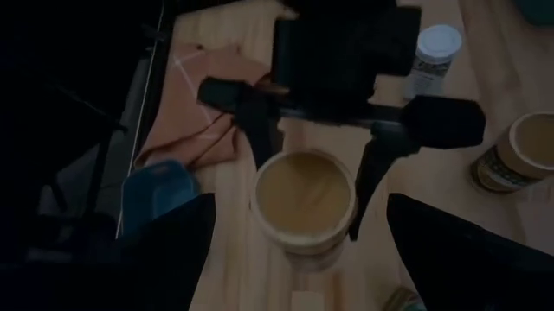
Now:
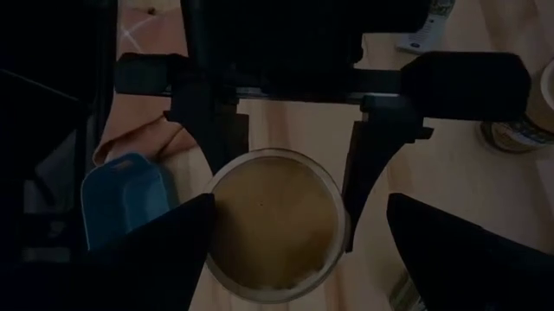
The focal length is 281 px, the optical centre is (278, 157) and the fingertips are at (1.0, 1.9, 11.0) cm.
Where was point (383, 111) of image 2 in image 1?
[386, 133]
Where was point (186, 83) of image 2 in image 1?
[248, 100]
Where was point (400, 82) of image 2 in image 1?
[401, 115]
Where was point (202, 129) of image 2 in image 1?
[256, 132]
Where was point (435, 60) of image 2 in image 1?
[423, 101]
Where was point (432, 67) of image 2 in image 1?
[421, 106]
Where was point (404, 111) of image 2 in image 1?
[402, 134]
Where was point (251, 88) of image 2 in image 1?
[291, 109]
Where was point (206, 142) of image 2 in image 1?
[257, 142]
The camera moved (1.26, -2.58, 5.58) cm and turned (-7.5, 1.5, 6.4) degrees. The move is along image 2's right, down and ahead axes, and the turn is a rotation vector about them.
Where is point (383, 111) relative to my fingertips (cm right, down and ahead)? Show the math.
In image 1: (386, 133)
Lens distortion: small
With the camera's turn undone = (386, 133) rotated by (7.5, -1.5, -6.4) degrees = (375, 84)
Disparity in y = 84 − 111 = -27 px
Pixels from centre = 84 − 157 = -73 px
Depth = (focal length × move down − pixels from centre × move ahead) ÷ disparity = (281 × (-2.58) − (-73) × 5.58) ÷ (-27) = (-724.98 − (-407.34)) ÷ (-27) = -317.64 ÷ (-27) = 11.8 cm
Right of the camera = (x − centre x) × depth ÷ focal length = (383 − 278) × 11.8 ÷ 281 = 4.4 cm
Down from the camera = (y − centre y) × depth ÷ focal length = (111 − 157) × 11.8 ÷ 281 = -1.9 cm
Offset = (right, down, depth) − fingertips = (4.4, -1.9, 11.8) − (1.0, 1.9, 11.0) = (3.4, -3.8, 0.8) cm
Is that point where the fingertips would close? no
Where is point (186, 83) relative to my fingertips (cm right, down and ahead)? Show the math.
In image 1: (248, 100)
Lens distortion: small
With the camera's turn undone = (248, 100) rotated by (7.5, -1.5, -6.4) degrees = (231, 65)
Disparity in x = 231 − 186 = 45 px
Pixels from centre = 231 − 278 = -47 px
Depth = (focal length × move right − pixels from centre × move ahead) ÷ disparity = (281 × 1.26 − (-47) × 5.58) ÷ 45 = (354.06 − (-262.26)) ÷ 45 = 616.32 ÷ 45 = 13.7 cm
Right of the camera = (x − centre x) × depth ÷ focal length = (186 − 278) × 13.7 ÷ 281 = -4.5 cm
Down from the camera = (y − centre y) × depth ÷ focal length = (83 − 157) × 13.7 ÷ 281 = -3.6 cm
Offset = (right, down, depth) − fingertips = (-4.5, -3.6, 13.7) − (1.0, 1.9, 11.0) = (-5.5, -5.5, 2.7) cm
Is that point where the fingertips would close? no
